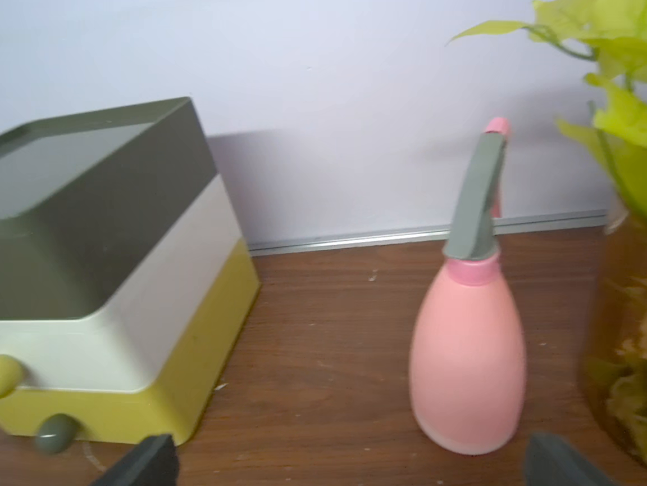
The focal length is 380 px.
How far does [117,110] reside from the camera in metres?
0.362

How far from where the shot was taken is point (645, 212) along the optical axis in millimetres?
197

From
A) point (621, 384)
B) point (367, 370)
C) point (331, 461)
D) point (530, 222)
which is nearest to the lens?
point (621, 384)

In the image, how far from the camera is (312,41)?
393 millimetres

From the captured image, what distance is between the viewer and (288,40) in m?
0.395

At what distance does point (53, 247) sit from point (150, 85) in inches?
10.91

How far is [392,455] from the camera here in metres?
0.287

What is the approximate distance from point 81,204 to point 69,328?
0.074 metres

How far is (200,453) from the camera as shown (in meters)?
0.321

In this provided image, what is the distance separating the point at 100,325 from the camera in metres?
0.251

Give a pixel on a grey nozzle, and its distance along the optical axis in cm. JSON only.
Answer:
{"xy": [472, 202], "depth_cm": 19.8}

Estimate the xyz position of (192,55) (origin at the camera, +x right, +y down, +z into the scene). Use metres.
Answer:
(-0.141, -0.189, 0.415)

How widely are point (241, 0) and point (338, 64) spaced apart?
112mm

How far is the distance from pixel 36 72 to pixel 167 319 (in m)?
0.343

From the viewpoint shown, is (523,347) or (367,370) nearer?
(523,347)

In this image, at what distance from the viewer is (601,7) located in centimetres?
18.1

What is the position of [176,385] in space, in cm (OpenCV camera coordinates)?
(-12.1, 11.0, 31.7)
